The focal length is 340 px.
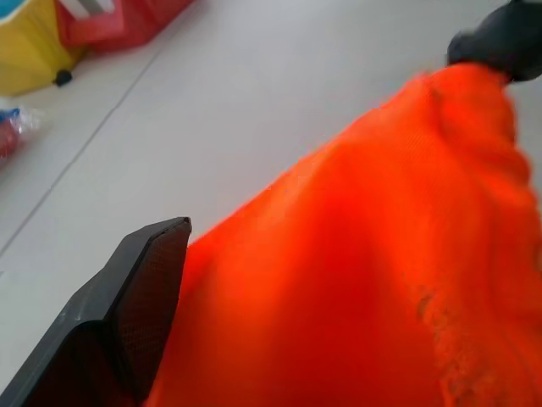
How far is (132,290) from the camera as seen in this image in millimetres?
66

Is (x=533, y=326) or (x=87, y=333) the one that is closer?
(x=87, y=333)

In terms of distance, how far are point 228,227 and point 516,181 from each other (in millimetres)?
94

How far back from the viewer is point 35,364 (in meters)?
0.053

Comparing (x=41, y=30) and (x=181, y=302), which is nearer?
(x=181, y=302)

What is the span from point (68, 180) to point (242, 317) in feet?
0.702

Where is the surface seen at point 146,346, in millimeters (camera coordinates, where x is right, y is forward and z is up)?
(-25, 68, -29)

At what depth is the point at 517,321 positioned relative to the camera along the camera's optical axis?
0.281 ft

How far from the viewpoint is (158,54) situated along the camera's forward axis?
0.351 meters

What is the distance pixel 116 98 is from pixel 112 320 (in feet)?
0.984

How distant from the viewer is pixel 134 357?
0.209 ft

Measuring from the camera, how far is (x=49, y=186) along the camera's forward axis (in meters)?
0.244

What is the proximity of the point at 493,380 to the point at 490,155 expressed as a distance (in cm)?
6.7

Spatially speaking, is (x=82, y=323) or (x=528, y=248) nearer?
(x=82, y=323)

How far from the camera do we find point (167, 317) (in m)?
0.078

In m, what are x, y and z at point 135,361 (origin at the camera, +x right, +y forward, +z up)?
(-0.026, 0.064, -0.031)

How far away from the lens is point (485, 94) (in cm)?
12.4
